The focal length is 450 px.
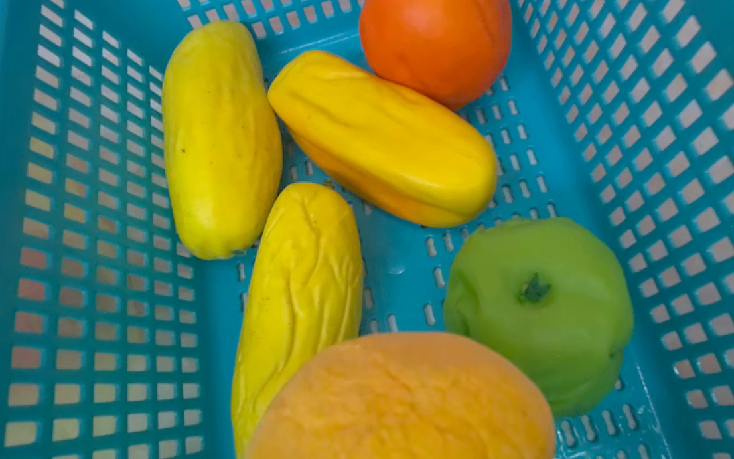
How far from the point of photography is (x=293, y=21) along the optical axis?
0.269 meters

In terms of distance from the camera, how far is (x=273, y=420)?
77 mm

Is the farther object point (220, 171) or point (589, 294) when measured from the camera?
point (220, 171)

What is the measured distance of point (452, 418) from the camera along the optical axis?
7.3 centimetres

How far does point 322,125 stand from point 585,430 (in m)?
0.166

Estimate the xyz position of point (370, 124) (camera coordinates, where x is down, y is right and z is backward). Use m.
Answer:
(-0.041, 0.002, -0.190)

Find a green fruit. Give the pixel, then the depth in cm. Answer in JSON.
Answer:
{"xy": [541, 305], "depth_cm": 13.5}

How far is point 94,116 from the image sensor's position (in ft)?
0.664

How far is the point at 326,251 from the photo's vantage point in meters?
0.182

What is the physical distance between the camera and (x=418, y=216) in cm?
20.7

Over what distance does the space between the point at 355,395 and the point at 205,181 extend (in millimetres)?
150

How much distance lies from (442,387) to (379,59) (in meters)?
0.161

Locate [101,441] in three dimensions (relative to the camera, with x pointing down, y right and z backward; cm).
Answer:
(6.9, -9.2, -16.0)

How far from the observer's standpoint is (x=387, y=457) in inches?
2.68

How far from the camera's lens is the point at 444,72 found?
197 mm

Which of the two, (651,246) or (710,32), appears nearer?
(710,32)

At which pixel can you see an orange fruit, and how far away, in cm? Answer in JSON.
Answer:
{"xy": [436, 17], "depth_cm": 18.5}

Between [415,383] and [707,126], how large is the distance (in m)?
0.135

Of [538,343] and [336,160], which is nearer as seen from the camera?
[538,343]
